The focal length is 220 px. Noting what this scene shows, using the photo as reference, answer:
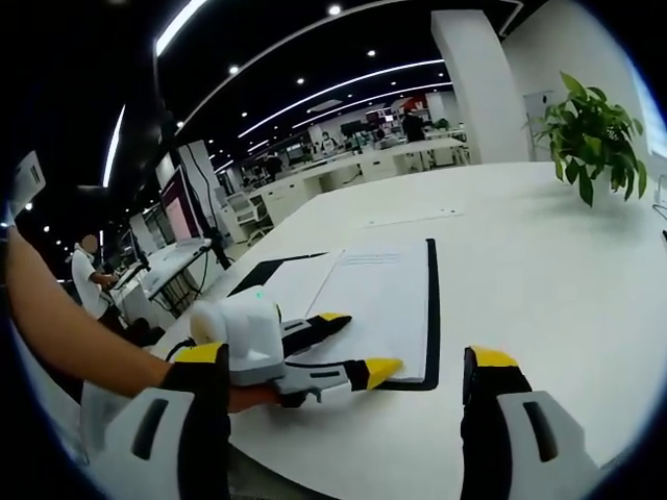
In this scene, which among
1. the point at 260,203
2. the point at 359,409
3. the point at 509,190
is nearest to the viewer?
the point at 359,409

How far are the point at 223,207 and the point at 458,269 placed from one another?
3.883 metres

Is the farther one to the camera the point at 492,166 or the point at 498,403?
the point at 492,166

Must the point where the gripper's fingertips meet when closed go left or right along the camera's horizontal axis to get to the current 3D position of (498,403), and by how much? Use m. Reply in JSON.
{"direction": "right", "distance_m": 0.052}

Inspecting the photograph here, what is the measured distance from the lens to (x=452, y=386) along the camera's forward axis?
0.574 ft

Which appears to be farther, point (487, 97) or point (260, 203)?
point (260, 203)

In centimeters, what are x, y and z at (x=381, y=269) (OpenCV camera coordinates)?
(7.0, 2.5, 38.3)

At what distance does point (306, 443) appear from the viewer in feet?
0.540

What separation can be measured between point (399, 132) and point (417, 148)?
2648 mm

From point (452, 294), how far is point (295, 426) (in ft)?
0.884

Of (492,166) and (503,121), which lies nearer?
(492,166)

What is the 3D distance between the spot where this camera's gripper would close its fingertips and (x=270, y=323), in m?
0.069

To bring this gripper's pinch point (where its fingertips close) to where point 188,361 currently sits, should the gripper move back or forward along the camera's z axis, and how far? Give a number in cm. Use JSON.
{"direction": "back", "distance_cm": 5.6}

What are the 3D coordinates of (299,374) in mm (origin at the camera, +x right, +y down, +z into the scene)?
(-38, 107, 175)

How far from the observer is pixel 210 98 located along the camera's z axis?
2.406 meters

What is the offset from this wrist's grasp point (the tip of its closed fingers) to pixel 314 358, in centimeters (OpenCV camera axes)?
(-4.0, 7.0, 13.1)

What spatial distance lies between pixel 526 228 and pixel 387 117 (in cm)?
510.3

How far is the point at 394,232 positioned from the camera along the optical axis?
517 millimetres

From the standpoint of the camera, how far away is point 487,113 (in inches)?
68.09

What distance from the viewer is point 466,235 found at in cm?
40.1

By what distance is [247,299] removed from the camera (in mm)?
163

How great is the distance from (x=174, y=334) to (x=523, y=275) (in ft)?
2.479

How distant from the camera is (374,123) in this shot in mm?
4425

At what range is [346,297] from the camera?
1.141ft

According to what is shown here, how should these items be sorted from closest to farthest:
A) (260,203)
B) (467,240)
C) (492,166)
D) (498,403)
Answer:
(498,403) < (467,240) < (492,166) < (260,203)

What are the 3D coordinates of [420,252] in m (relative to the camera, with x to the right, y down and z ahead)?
(0.145, -0.005, 0.391)

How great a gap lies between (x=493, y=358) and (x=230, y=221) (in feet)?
12.696
